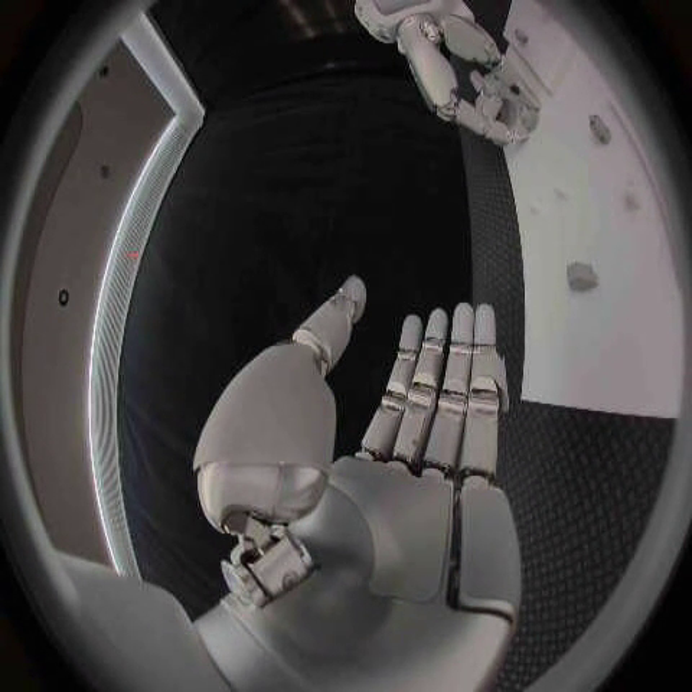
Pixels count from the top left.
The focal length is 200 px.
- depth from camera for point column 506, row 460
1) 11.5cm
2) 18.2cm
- 2) 18.2cm
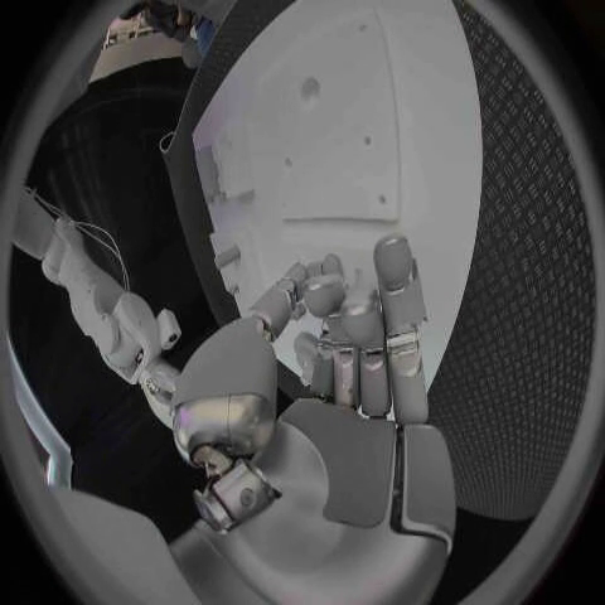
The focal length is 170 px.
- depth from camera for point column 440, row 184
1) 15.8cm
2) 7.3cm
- 2) 7.3cm
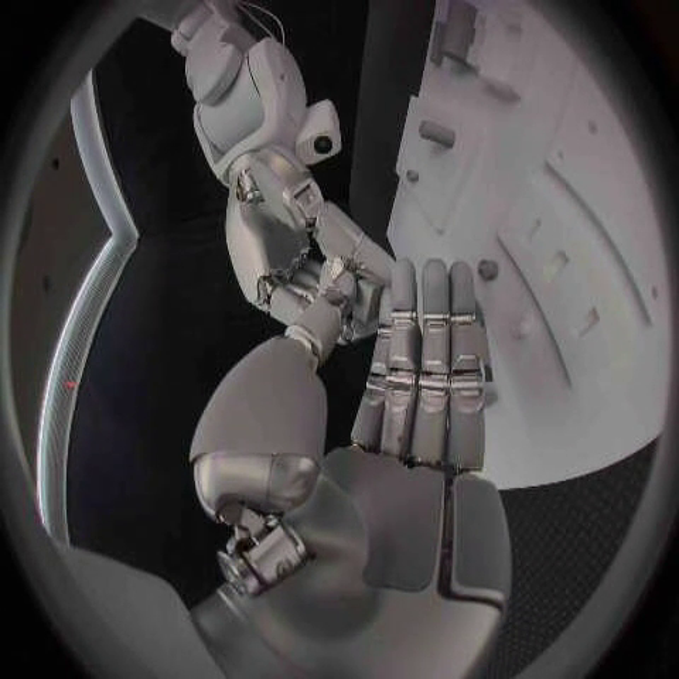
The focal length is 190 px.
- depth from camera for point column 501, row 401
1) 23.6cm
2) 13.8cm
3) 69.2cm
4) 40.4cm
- 2) 13.8cm
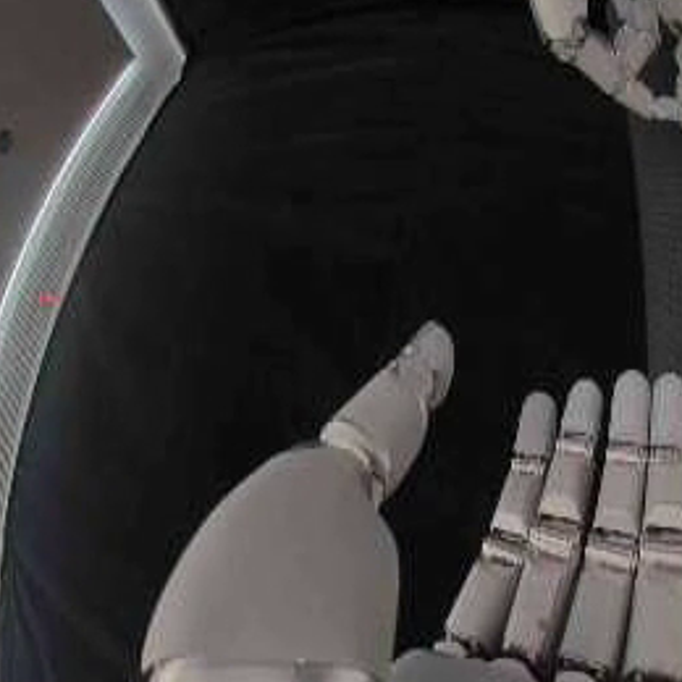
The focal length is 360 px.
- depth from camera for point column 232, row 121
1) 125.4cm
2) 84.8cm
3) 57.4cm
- 1) 125.4cm
